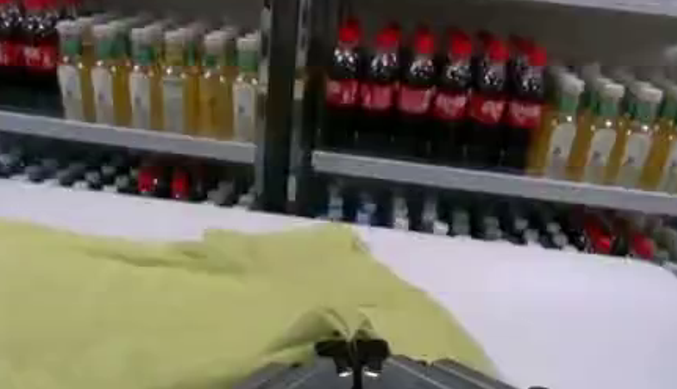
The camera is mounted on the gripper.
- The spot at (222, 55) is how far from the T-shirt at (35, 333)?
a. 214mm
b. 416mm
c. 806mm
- c. 806mm
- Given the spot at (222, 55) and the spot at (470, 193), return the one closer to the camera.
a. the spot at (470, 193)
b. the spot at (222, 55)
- b. the spot at (222, 55)
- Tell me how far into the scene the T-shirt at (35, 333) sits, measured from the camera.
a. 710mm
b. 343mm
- b. 343mm
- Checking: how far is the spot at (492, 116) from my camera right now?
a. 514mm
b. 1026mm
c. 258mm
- b. 1026mm
